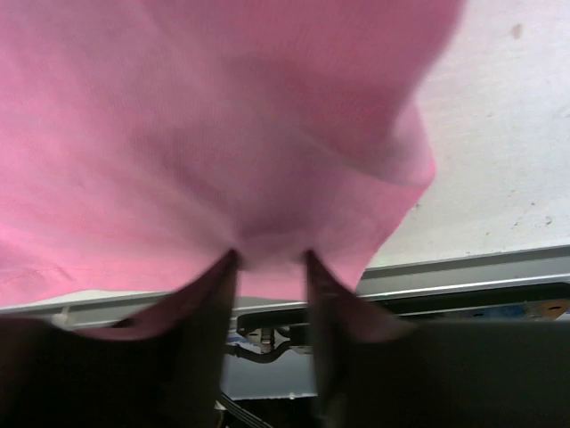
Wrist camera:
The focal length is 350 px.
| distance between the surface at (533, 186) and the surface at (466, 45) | 64 mm |
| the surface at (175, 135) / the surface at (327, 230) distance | 63 mm |
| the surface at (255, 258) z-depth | 143 mm |
